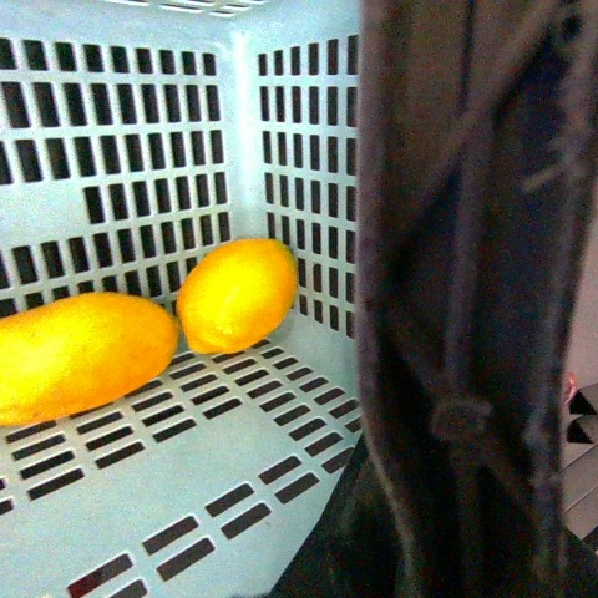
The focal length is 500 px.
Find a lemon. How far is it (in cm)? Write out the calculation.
Position in the image: (236, 293)
Endpoints: (177, 295), (297, 295)
Apparent size = 297 - 177 = 120 px
Physical size ≈ 7.2 cm
Depth = focal length * physical size / apparent size = 500 * 7.2 / 120 = 30.0 cm
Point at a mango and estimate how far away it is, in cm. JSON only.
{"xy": [60, 356], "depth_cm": 24.0}
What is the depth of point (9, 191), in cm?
24.6
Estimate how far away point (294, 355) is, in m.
0.330
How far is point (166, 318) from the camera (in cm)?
28.8
